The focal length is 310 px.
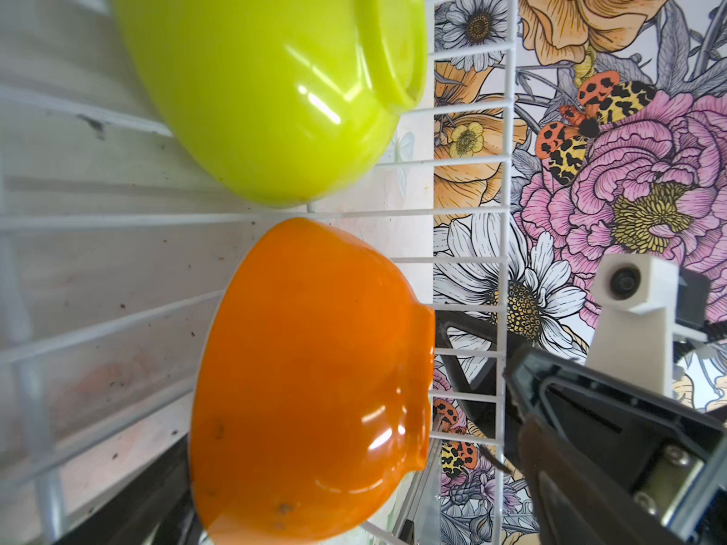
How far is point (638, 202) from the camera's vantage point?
0.431 m

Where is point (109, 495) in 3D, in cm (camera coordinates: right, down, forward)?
(-8.5, 7.0, 10.8)

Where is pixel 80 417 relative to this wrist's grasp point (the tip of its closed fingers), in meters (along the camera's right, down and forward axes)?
(-0.090, -0.005, 0.004)

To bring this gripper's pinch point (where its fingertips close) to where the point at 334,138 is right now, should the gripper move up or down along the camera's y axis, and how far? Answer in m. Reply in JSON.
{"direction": "up", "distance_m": 0.088}

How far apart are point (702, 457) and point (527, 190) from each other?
450 mm

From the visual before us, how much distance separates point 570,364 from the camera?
0.122 metres

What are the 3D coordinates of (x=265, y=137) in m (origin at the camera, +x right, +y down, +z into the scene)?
(-0.029, -0.037, 0.090)

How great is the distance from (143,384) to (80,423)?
19 mm

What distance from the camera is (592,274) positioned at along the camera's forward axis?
0.471 m

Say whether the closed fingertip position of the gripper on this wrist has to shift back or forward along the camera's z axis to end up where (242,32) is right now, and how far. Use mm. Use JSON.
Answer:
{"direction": "back", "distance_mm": 22}

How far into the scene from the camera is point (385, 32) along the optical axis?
8.3 centimetres

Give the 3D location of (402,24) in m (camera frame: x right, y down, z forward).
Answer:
(0.013, -0.076, 0.097)

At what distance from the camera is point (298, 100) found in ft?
0.277

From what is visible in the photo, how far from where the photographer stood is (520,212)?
503mm

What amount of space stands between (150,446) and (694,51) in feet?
2.190

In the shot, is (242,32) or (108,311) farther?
(108,311)

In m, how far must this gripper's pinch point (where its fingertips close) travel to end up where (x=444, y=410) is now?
0.580

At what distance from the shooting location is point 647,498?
11.6 cm

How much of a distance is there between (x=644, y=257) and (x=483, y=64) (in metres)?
0.456

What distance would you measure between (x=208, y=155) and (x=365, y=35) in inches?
2.23

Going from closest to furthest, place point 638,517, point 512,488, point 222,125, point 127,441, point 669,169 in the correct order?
point 638,517, point 222,125, point 127,441, point 669,169, point 512,488

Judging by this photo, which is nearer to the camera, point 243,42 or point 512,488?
point 243,42

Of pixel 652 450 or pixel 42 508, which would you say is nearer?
pixel 42 508

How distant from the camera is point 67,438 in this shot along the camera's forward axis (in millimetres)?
97

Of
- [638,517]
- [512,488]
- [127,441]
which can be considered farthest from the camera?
[512,488]

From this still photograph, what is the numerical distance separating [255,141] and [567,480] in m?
0.120

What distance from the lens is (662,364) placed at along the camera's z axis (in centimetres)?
15.7
